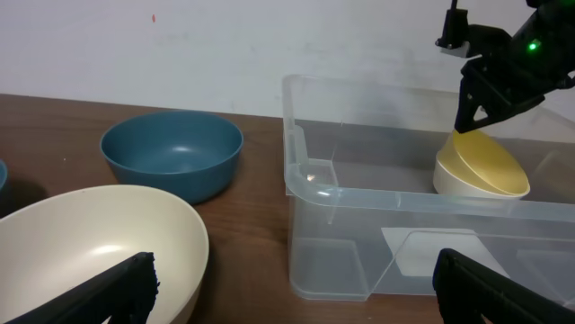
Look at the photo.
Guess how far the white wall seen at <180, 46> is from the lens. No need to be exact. Close to 518 millimetres.
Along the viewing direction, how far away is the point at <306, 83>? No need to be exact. Close to 397 millimetres.
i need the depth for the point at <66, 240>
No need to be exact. Around 265 millimetres.
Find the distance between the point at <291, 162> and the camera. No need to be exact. I'd say 206 millimetres.
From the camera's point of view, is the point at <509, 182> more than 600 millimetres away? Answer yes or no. No
